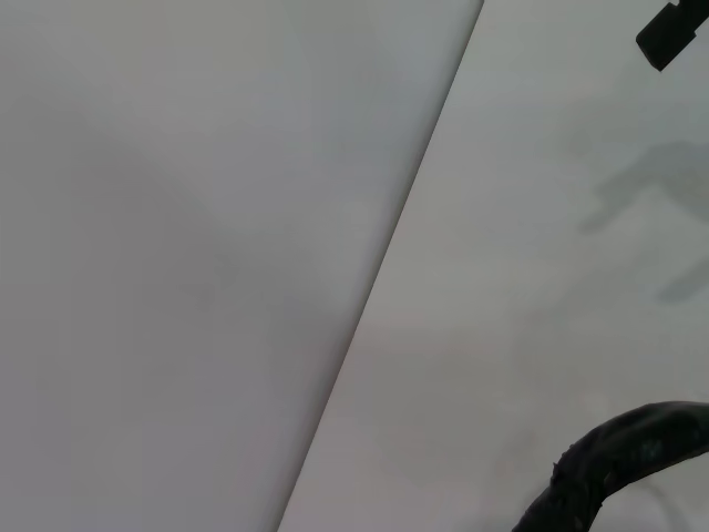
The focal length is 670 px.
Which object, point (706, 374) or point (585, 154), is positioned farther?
point (585, 154)

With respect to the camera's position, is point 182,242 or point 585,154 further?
point 585,154

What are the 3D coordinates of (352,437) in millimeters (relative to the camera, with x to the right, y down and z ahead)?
(4, 113, 455)

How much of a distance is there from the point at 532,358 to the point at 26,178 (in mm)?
298

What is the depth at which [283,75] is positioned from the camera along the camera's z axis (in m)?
0.419

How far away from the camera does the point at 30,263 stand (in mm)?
296

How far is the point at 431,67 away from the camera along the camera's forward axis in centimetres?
57.0

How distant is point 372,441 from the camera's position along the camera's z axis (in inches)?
17.51

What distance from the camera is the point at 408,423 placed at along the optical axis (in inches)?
17.28

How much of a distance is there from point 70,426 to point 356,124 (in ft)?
0.924

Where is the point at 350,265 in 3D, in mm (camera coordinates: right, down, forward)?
(3, -3, 500)

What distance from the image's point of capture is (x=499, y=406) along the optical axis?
0.414 metres

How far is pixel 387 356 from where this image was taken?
0.475 m

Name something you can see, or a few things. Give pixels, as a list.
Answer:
- handle [632,448]

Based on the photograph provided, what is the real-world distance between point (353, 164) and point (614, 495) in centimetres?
27.3

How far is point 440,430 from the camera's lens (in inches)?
16.73

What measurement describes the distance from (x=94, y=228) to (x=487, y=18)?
437 mm

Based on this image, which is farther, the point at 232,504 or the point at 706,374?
the point at 232,504
